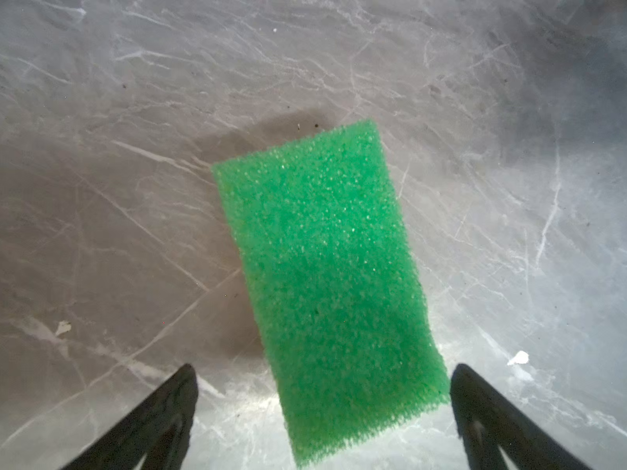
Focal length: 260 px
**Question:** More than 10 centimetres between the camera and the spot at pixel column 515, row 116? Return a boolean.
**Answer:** True

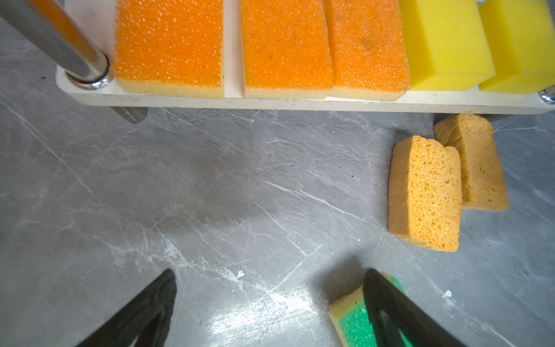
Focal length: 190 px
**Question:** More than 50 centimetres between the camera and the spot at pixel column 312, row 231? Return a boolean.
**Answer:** False

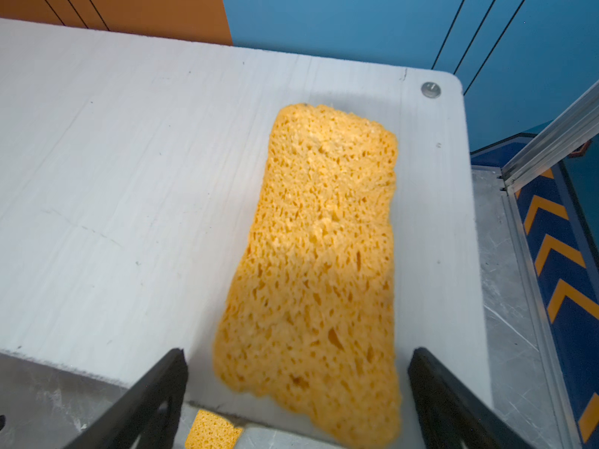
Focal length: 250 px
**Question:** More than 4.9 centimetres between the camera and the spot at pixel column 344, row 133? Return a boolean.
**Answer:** True

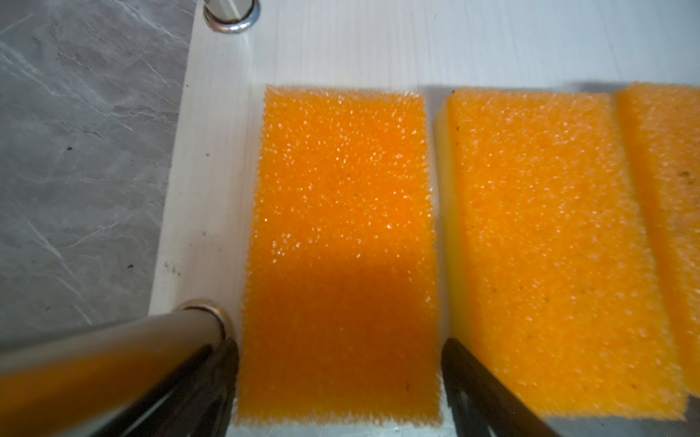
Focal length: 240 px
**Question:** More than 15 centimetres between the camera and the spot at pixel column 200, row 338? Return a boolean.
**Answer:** False

